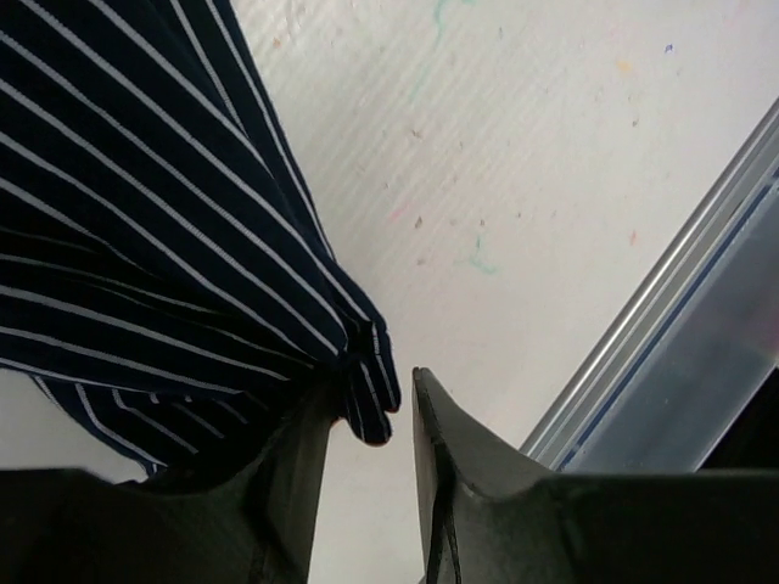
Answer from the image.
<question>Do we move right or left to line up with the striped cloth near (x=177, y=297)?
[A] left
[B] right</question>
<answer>A</answer>
